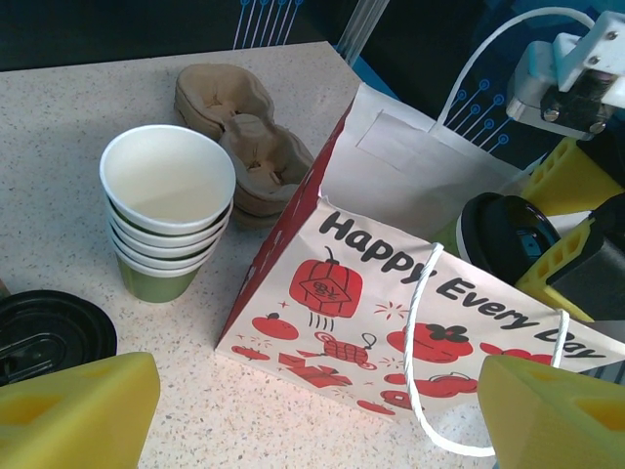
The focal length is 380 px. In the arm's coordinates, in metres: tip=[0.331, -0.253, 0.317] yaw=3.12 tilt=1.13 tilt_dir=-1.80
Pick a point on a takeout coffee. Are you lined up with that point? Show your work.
Takeout coffee: at (503, 237)
Going straight down, the gripper lands at: (176, 461)
Error right in the picture ≈ 0.141 m
Error up in the picture ≈ 0.106 m
Picture right, in the arm's axes = (cos(yaw), sin(yaw)) = (cos(3.12), sin(3.12)) = (-1.000, 0.022)
Picture up, in the arm's axes = (-sin(yaw), cos(yaw)) = (-0.022, -1.000)
Move = error right * picture right + error up * picture up = 0.141 * (-1.000, 0.022) + 0.106 * (-0.022, -1.000) = (-0.143, -0.103) m
New position = tip + move = (0.331, -0.253) + (-0.143, -0.103) = (0.188, -0.356) m
Length of the move = sqrt((-0.143)^2 + (-0.103)^2) = 0.176 m
Lined up (within 0.02 m)? 0.176 >= 0.02, so no
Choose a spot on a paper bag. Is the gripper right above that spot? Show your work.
Paper bag: at (294, 327)
Going straight down, the gripper lands at: (176, 461)
Error right in the picture ≈ 0.057 m
Error up in the picture ≈ 0.084 m
Picture right, in the arm's axes = (cos(yaw), sin(yaw)) = (cos(3.12), sin(3.12)) = (-1.000, 0.022)
Picture up, in the arm's axes = (-sin(yaw), cos(yaw)) = (-0.022, -1.000)
Move = error right * picture right + error up * picture up = 0.057 * (-1.000, 0.022) + 0.084 * (-0.022, -1.000) = (-0.059, -0.083) m
New position = tip + move = (0.331, -0.253) + (-0.059, -0.083) = (0.272, -0.336) m
Length of the move = sqrt((-0.059)^2 + (-0.083)^2) = 0.102 m
Lined up (within 0.02 m)? 0.102 >= 0.02, so no
